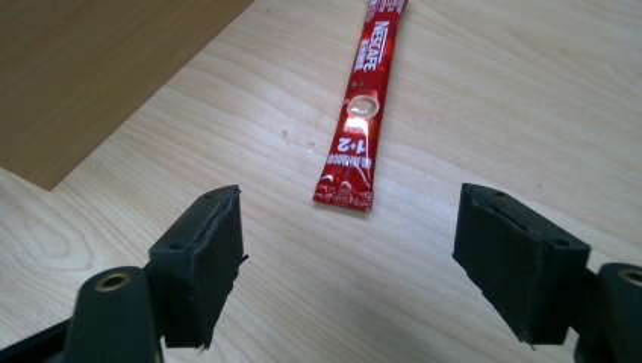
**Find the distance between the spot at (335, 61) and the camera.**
The spot at (335, 61) sits about 19.6 cm away.

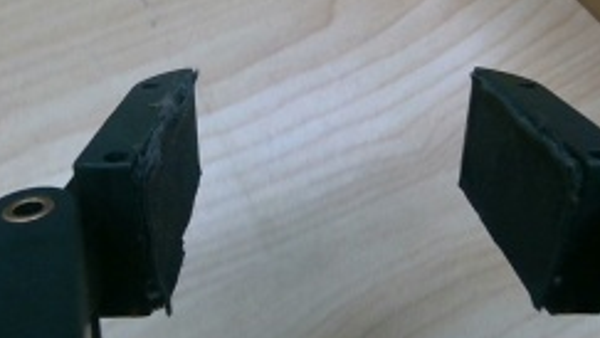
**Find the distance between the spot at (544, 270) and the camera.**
The spot at (544, 270) sits about 8.6 cm away.

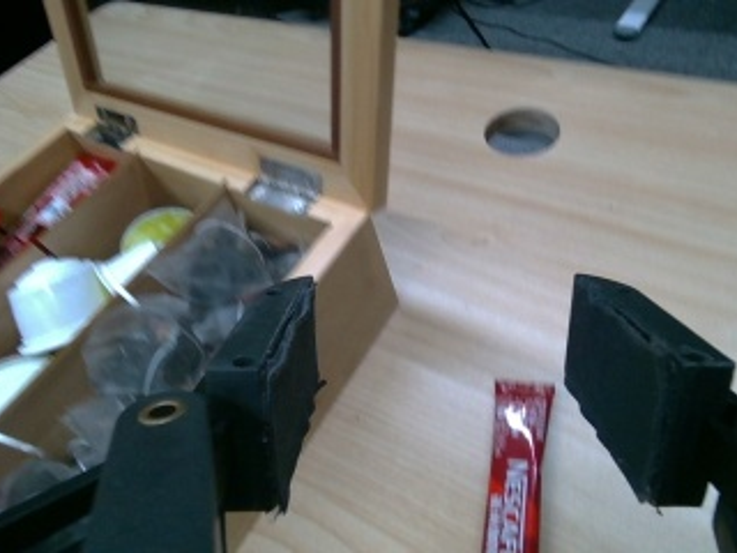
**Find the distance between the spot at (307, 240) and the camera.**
The spot at (307, 240) sits about 23.8 cm away.

